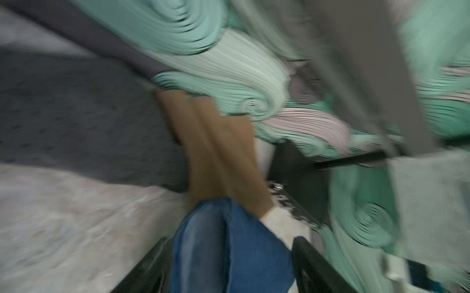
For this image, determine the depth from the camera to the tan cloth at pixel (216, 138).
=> 44.6 cm
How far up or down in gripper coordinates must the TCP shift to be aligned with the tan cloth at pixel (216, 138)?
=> 9.6 cm down
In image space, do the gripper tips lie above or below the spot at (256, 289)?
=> above
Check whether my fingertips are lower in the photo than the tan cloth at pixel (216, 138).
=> yes
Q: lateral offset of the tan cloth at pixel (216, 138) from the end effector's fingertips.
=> 4.5 cm to the left
